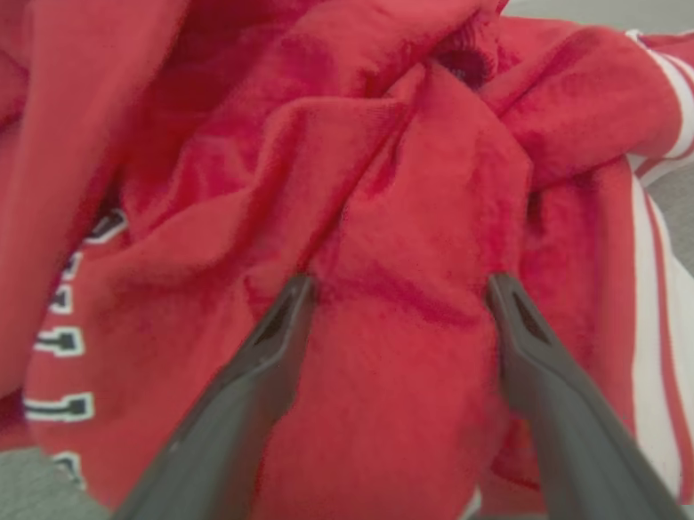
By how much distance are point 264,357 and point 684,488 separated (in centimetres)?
9.4

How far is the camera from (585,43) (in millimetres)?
119

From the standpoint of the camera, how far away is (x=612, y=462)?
5.9 centimetres

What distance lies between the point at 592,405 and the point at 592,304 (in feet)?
0.15

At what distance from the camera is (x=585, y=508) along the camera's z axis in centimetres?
5.7

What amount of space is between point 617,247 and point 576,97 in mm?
46

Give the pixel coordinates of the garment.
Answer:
(359, 204)

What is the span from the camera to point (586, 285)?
0.357 ft

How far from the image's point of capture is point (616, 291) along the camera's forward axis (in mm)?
101

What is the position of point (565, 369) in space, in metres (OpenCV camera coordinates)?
(0.040, 0.020, 0.074)

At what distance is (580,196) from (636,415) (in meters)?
0.06

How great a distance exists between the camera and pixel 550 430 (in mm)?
69

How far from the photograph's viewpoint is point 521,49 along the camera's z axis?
0.13 metres

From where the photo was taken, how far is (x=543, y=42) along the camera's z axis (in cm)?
12.9

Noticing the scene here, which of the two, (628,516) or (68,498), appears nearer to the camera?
(628,516)

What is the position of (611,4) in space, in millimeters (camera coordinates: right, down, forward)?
(189, -184, 290)
